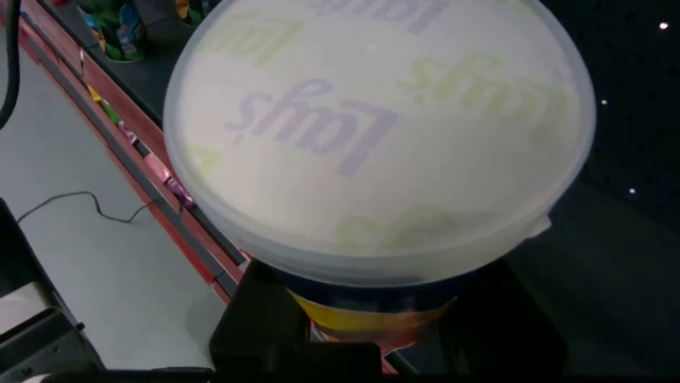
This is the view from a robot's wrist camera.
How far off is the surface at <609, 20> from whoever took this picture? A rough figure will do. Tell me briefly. About 29 cm.
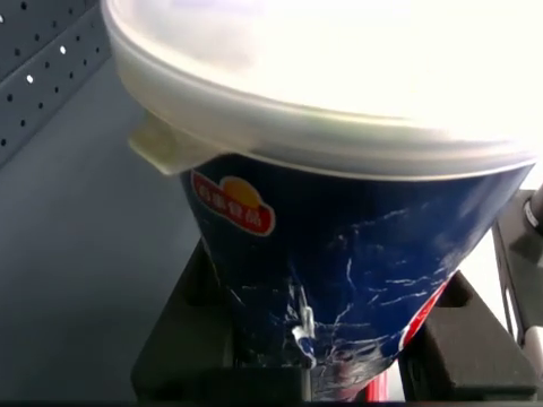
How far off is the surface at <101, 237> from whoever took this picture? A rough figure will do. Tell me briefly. About 25 cm.
